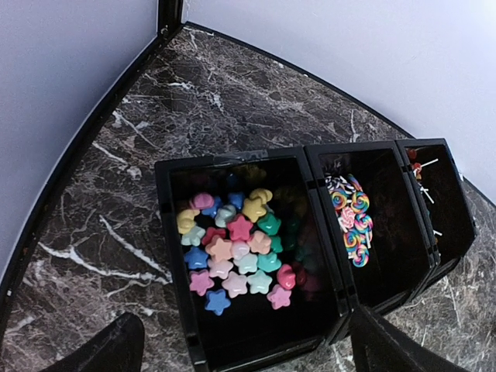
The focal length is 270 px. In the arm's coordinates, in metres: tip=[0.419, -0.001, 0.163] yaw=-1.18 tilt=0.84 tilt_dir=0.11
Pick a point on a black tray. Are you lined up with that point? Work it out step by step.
Black tray: pixel (177, 268)
Where the gripper would land, going straight down: (201, 305)
Error right in the picture ≈ -0.024 m
Error up in the picture ≈ 0.028 m
Picture right, in the arm's axes = (cos(yaw), sin(yaw)) = (cos(-1.18), sin(-1.18)) = (0.381, -0.925)
Picture up, in the arm's axes = (-sin(yaw), cos(yaw)) = (0.925, 0.381)
Move = error right × picture right + error up × picture up = -0.024 × (0.381, -0.925) + 0.028 × (0.925, 0.381) = (0.017, 0.033) m
Target = tip + move = (0.419, -0.001) + (0.017, 0.033) = (0.436, 0.032) m
Distance to move = √(0.017² + 0.033²) = 0.037 m
Lined up (within 0.02 m)? 0.037 ≥ 0.02, so no
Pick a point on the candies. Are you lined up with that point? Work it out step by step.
Candies: pixel (221, 249)
Where the gripper would land, going straight down: (201, 305)
Error right in the picture ≈ 0.015 m
Error up in the picture ≈ 0.049 m
Picture right, in the arm's axes = (cos(yaw), sin(yaw)) = (cos(-1.18), sin(-1.18)) = (0.381, -0.925)
Picture up, in the arm's axes = (-sin(yaw), cos(yaw)) = (0.925, 0.381)
Move = error right × picture right + error up × picture up = 0.015 × (0.381, -0.925) + 0.049 × (0.925, 0.381) = (0.051, 0.005) m
Target = tip + move = (0.419, -0.001) + (0.051, 0.005) = (0.470, 0.004) m
Distance to move = √(0.051² + 0.005²) = 0.051 m
Lined up (within 0.02 m)? 0.051 ≥ 0.02, so no
